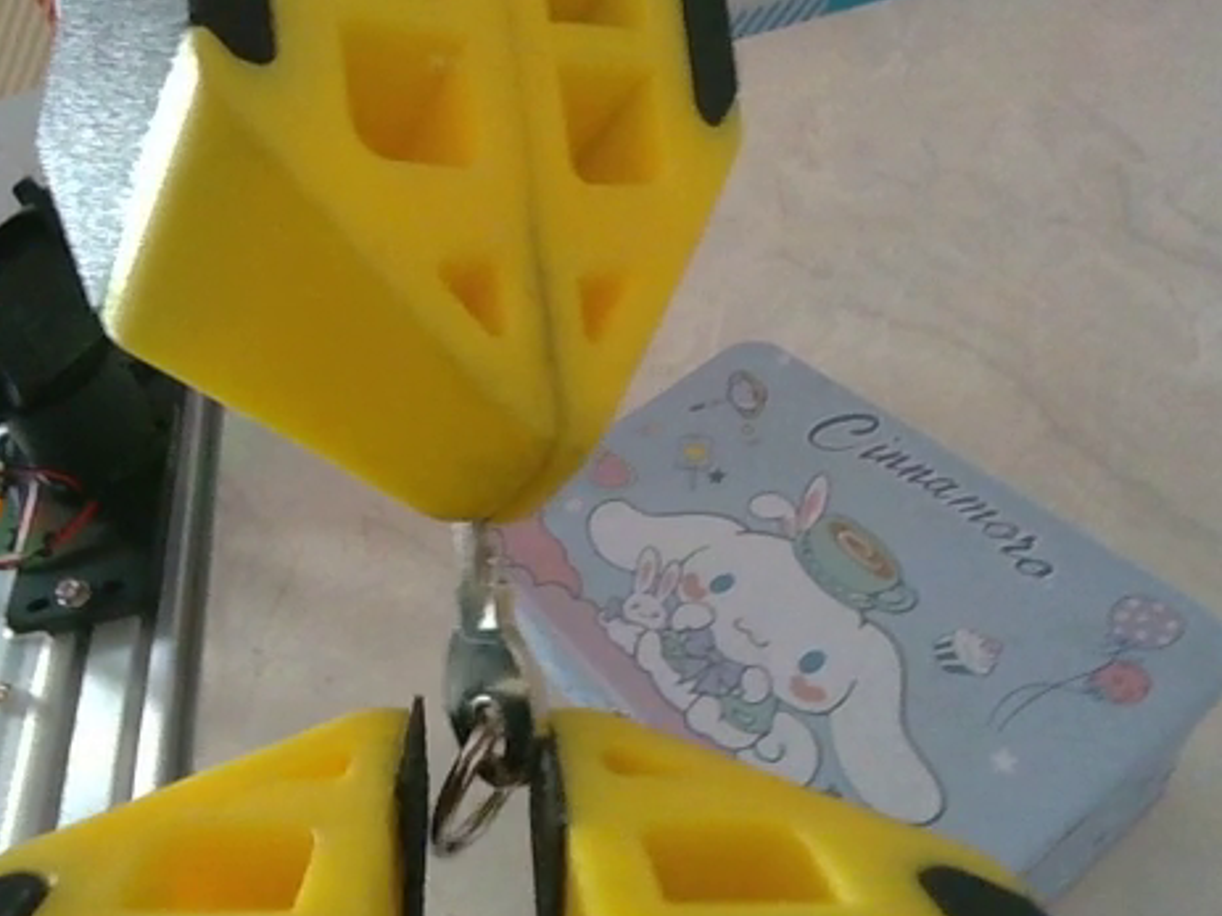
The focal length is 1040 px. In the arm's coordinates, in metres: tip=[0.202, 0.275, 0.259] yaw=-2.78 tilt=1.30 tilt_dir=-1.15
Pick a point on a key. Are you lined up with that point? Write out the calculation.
Key: pixel (479, 621)
Where the gripper would land if lowered vertically: (476, 764)
Offset right in the picture ≈ 0.003 m
Offset up in the picture ≈ 0.005 m
Picture right, in the arm's axes = (cos(yaw), sin(yaw)) = (cos(-2.78), sin(-2.78)) = (-0.935, -0.354)
Picture up, in the arm's axes = (-sin(yaw), cos(yaw)) = (0.354, -0.935)
Move = offset right × picture right + offset up × picture up = 0.003 × (-0.935, -0.354) + 0.005 × (0.354, -0.935) = (-0.001, -0.006) m
Target = tip + move = (0.202, 0.275) + (-0.001, -0.006) = (0.201, 0.269) m
Length of the move = √((-0.001)² + (-0.006)²) = 0.006 m
Lined up (within 0.02 m)? 0.006 < 0.02, so yes
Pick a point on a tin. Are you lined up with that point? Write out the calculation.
Tin: pixel (896, 611)
Where the gripper would land if lowered vertically: (476, 764)
Offset right in the picture ≈ 0.083 m
Offset up in the picture ≈ 0.121 m
Picture right, in the arm's axes = (cos(yaw), sin(yaw)) = (cos(-2.78), sin(-2.78)) = (-0.935, -0.354)
Picture up, in the arm's axes = (-sin(yaw), cos(yaw)) = (0.354, -0.935)
Move = offset right × picture right + offset up × picture up = 0.083 × (-0.935, -0.354) + 0.121 × (0.354, -0.935) = (-0.035, -0.143) m
Target = tip + move = (0.202, 0.275) + (-0.035, -0.143) = (0.167, 0.132) m
Length of the move = √((-0.035)² + (-0.143)²) = 0.147 m
Lined up (within 0.02 m)? 0.147 ≥ 0.02, so no
